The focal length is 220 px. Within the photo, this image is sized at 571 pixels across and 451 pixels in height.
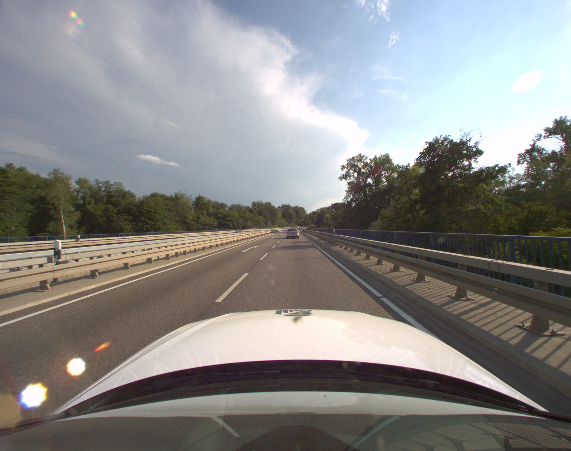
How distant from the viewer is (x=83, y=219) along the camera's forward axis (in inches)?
2803

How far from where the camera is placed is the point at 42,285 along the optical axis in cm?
565

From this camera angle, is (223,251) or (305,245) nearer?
(223,251)

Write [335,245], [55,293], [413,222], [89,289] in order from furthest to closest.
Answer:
[413,222]
[335,245]
[89,289]
[55,293]

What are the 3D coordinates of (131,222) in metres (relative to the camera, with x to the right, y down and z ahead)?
(-50.32, -0.83, 73.85)

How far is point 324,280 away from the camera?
6201 mm

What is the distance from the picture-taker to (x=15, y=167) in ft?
169

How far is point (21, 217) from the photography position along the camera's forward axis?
51.6 meters

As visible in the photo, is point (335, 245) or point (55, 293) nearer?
point (55, 293)

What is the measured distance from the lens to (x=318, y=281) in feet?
20.2

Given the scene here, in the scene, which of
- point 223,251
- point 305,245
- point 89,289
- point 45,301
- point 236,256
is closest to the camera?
point 45,301

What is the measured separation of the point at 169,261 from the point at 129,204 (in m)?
80.4

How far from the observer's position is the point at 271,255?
38.4ft

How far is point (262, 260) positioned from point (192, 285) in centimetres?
450

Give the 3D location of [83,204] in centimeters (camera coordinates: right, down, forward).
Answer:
(-6585, -677, 7407)

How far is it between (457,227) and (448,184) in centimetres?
546

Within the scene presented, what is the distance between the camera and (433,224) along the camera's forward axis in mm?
21147

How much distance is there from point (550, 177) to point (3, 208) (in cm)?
9980

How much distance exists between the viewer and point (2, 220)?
143 feet

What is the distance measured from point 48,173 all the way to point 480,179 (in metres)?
84.3

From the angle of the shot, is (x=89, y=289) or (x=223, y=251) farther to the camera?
(x=223, y=251)

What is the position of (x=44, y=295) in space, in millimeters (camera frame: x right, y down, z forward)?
(-5507, 1579, 5210)

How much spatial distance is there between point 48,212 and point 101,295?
79648 millimetres
